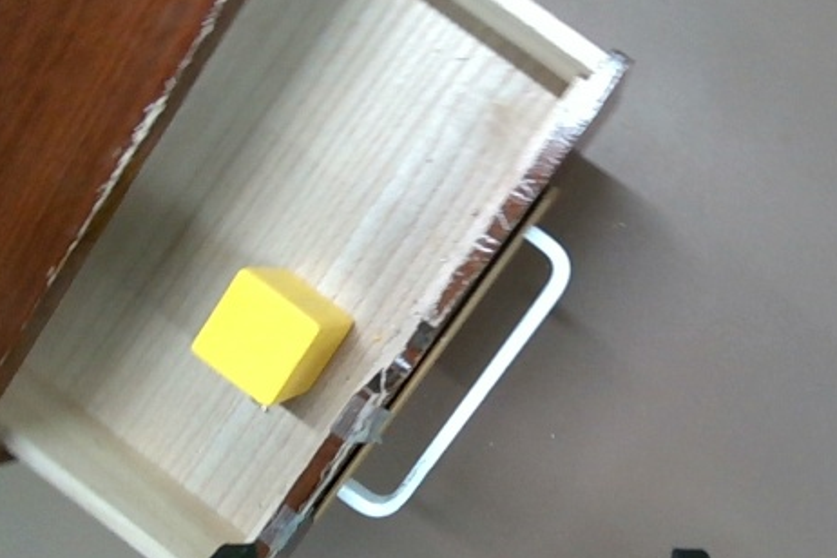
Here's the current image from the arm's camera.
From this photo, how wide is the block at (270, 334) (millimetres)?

61 millimetres.

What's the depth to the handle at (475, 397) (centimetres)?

34.1 centimetres.

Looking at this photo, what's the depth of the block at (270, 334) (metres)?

0.331 metres.

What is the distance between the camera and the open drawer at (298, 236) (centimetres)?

37.8 centimetres.

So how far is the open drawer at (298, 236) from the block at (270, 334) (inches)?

2.7 inches.

